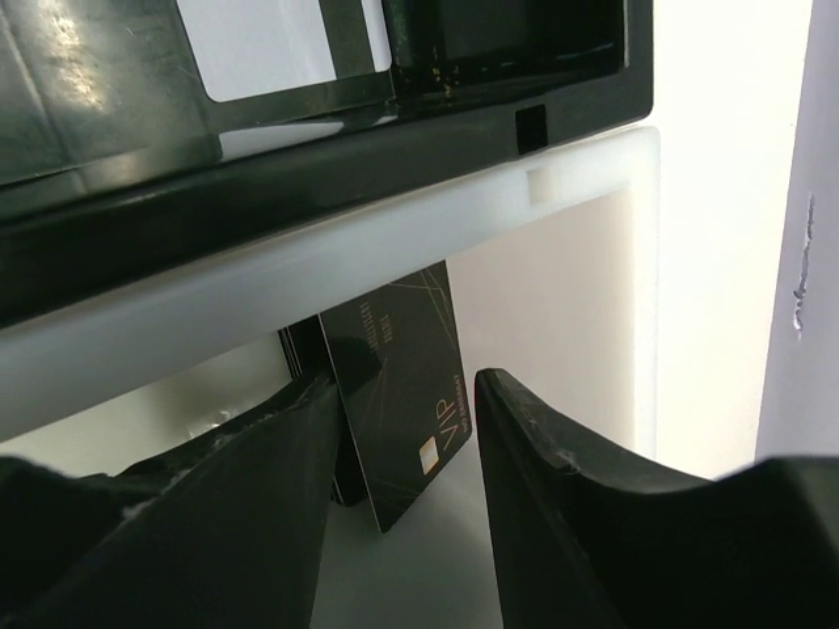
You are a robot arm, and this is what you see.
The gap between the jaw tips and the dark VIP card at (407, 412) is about 1.6 cm.
